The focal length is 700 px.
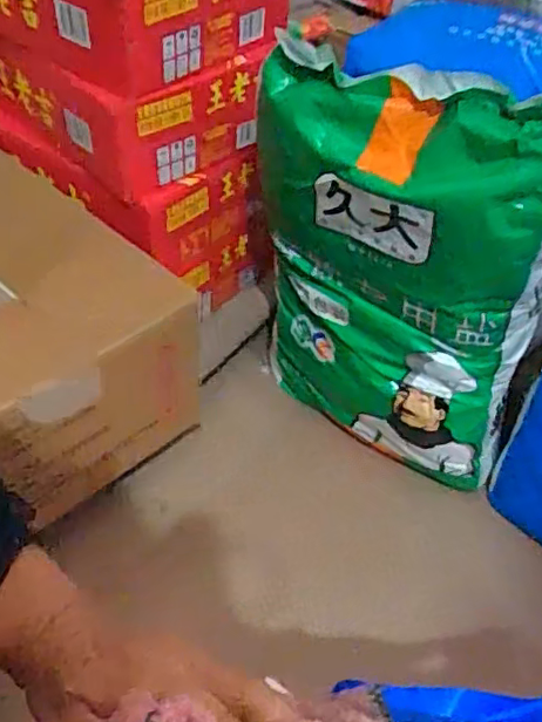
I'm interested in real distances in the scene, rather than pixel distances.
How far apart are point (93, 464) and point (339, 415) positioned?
14.09 inches

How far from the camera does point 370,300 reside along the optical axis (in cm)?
82.3

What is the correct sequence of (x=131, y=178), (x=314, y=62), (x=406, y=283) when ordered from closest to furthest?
(x=314, y=62)
(x=406, y=283)
(x=131, y=178)

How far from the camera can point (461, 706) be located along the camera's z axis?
17.21 inches

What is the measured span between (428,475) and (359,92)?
50.6 cm

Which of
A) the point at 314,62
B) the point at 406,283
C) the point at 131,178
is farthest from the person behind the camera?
the point at 131,178

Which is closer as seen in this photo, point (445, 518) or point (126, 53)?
point (126, 53)

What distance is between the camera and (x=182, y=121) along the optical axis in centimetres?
83.4

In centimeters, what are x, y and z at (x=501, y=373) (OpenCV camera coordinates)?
(27.5, 1.5, 82.8)

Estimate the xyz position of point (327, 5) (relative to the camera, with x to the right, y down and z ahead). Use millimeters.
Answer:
(97, -601, 1216)

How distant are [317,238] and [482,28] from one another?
31.4 centimetres

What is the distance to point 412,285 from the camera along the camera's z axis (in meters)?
0.77

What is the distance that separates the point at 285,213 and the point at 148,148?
0.18 metres

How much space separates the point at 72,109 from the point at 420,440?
0.59 meters

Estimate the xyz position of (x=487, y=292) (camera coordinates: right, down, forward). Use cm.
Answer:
(22.6, -7.1, 73.0)

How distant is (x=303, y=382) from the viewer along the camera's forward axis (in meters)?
1.01

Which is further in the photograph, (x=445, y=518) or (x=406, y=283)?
(x=445, y=518)

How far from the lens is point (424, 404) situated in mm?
854

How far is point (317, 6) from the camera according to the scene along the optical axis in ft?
3.98

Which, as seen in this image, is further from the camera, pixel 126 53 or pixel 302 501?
pixel 302 501

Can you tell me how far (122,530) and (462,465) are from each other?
0.44 m

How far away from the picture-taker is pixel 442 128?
664 millimetres

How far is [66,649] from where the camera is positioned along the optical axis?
1.177 feet
